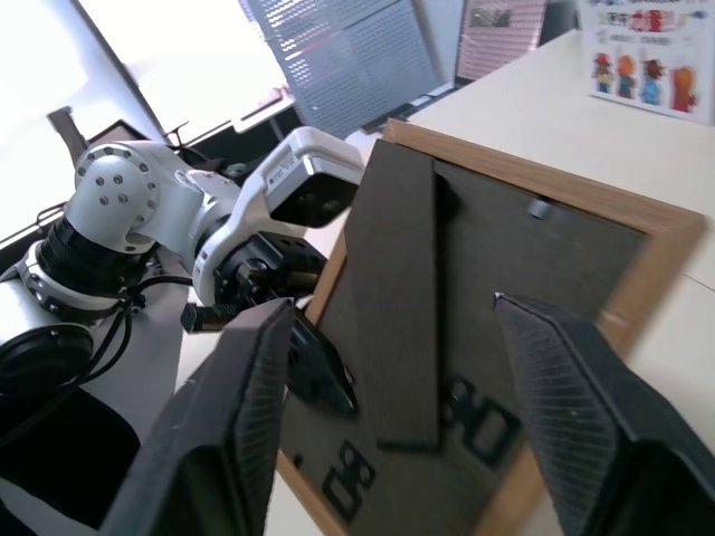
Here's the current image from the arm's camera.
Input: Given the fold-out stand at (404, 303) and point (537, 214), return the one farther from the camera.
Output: fold-out stand at (404, 303)
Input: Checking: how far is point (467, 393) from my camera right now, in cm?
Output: 15.7
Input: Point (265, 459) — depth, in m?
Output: 0.071
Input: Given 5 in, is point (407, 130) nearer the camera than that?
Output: No.
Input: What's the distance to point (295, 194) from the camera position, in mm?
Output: 213
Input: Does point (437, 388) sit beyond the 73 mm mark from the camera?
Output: Yes.
